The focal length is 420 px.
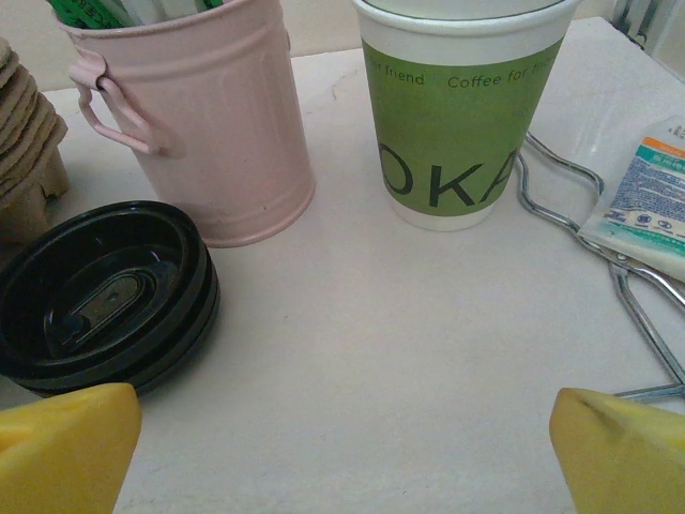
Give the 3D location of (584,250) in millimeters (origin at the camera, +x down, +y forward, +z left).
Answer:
(-3, 206, -120)

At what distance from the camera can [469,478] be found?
14.7 centimetres

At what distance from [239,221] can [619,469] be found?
18.6 centimetres

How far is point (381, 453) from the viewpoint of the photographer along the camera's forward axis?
6.11 inches

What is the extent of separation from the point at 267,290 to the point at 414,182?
8.9 centimetres

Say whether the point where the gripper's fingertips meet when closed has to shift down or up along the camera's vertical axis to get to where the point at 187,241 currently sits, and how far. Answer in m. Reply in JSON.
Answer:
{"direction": "up", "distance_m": 0.040}

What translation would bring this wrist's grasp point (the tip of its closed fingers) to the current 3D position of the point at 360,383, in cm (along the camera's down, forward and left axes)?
(1.9, 7.9, -0.7)

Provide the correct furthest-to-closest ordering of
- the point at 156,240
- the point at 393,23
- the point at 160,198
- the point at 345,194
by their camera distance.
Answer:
the point at 345,194 → the point at 160,198 → the point at 156,240 → the point at 393,23

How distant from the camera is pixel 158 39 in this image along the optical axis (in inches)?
5.82

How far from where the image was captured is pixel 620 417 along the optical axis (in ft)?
0.248

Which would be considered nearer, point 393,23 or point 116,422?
point 116,422

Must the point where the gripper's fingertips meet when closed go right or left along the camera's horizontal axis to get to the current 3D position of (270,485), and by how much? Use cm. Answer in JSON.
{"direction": "left", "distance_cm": 2.7}

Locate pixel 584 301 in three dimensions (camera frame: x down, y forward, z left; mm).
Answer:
(20, 187, -110)

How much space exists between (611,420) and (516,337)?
0.351 feet

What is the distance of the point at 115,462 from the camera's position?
87 millimetres

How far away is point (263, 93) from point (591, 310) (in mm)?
173

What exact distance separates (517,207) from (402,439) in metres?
0.140

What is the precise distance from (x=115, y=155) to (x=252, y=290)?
177mm

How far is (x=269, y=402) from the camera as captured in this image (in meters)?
0.172

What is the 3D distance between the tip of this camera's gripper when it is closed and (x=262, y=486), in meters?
0.082

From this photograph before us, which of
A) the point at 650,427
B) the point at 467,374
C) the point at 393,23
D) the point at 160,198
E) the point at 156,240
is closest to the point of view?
the point at 650,427

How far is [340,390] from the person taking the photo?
0.172 m

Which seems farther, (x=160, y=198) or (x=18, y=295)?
(x=160, y=198)

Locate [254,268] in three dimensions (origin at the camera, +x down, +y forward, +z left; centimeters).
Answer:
(0.6, 22.1, 4.5)

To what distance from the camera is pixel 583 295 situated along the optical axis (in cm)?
19.0

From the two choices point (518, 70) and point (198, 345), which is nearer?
point (518, 70)

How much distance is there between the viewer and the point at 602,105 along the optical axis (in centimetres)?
28.4
